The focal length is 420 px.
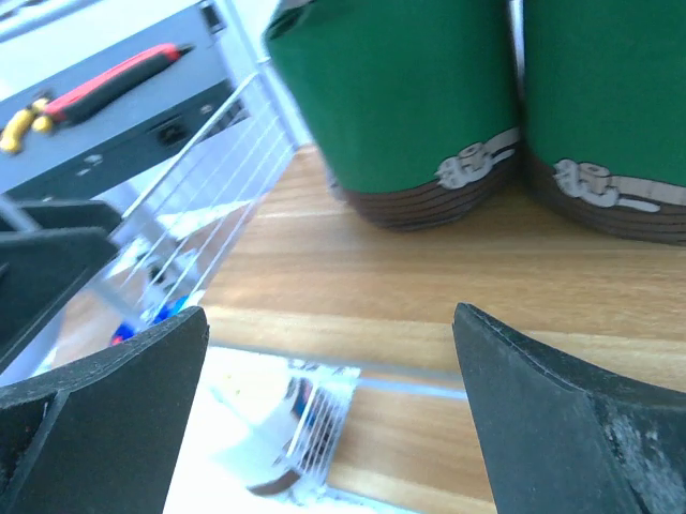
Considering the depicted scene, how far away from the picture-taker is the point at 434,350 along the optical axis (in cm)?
17.3

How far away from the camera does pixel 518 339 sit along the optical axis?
0.10 m

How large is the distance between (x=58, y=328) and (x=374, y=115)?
31.72 inches

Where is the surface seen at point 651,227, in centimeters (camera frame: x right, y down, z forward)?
(12.0, -1.2, 16.3)

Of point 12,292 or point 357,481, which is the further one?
point 357,481

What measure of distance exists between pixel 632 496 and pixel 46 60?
881 millimetres

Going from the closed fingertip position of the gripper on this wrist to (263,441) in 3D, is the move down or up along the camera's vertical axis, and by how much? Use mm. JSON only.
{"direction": "down", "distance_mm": 132}

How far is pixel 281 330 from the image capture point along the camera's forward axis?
0.21 m

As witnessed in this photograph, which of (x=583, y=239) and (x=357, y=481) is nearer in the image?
(x=583, y=239)

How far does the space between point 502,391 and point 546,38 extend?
11.7 centimetres

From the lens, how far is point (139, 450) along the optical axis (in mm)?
100

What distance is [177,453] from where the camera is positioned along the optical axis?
0.12 m

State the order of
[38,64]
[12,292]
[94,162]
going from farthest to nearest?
[38,64] > [94,162] > [12,292]

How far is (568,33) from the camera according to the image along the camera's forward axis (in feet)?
0.43

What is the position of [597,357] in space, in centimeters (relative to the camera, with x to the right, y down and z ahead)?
(8.9, 3.5, 14.8)

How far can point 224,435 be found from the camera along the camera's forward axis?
34.5cm

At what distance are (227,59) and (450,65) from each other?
0.33 metres

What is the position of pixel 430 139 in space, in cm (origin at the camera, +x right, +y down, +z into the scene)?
(3.6, -5.1, 18.0)

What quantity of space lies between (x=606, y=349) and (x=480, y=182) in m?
0.09

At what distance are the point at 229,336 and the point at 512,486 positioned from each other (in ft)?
0.53

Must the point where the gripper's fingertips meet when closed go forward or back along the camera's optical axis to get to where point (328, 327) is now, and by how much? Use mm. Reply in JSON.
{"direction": "forward", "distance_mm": 53}

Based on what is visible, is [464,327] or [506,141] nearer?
[464,327]

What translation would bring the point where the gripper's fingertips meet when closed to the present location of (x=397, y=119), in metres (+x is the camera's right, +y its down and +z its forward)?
(0.027, -0.077, 0.024)

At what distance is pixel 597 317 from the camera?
157 millimetres

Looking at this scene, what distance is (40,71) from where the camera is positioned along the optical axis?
68.9 centimetres

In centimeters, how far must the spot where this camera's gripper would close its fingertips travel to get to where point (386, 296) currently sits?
5.9

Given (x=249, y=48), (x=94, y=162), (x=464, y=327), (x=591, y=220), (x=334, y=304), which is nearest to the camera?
(x=464, y=327)
